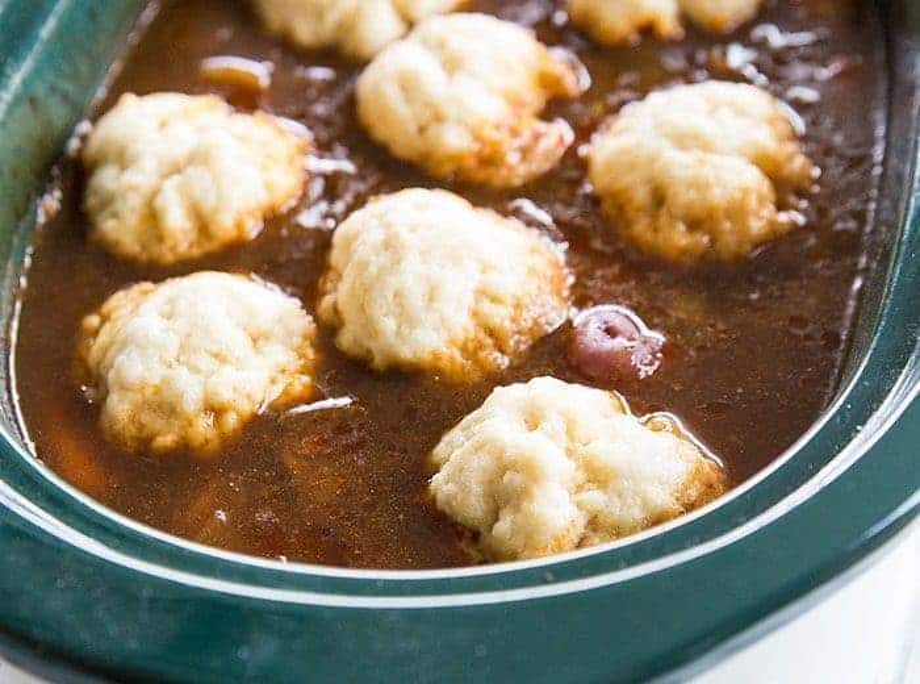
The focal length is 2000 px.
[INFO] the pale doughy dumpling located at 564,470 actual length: 68 mm
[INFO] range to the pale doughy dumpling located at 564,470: 470 mm
